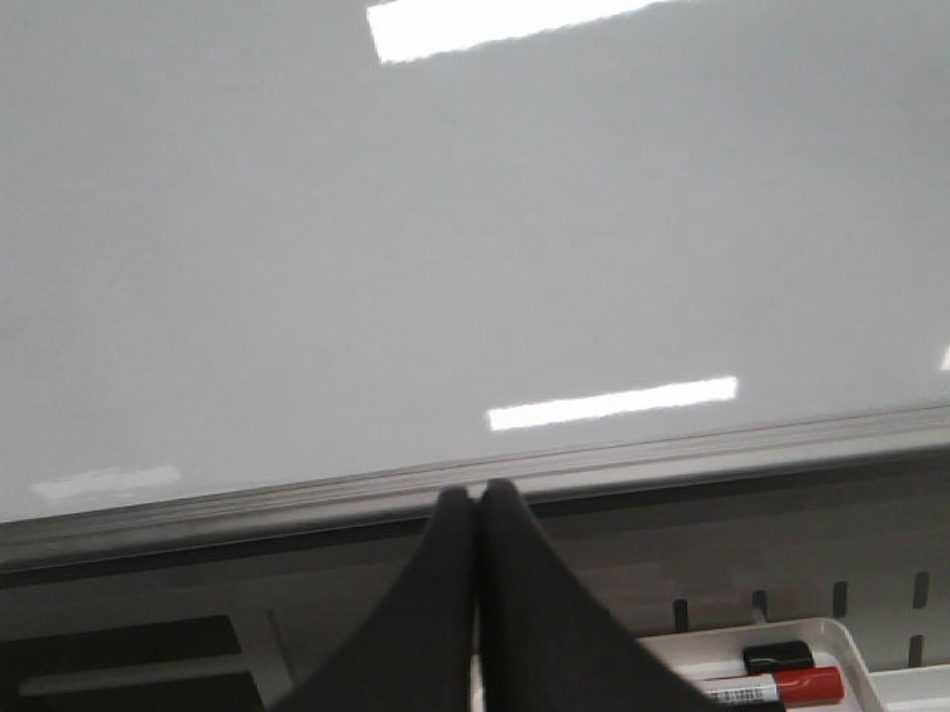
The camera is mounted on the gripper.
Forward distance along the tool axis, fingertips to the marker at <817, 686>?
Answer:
It's 17 cm.
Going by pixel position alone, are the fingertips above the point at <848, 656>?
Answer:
Yes.
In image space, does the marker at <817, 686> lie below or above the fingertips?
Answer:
In the photo, the marker at <817, 686> is below the fingertips.
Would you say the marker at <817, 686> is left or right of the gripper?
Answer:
Hmm, right.
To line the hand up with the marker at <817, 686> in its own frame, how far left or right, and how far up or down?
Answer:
Move 16 cm to the right and 21 cm down.
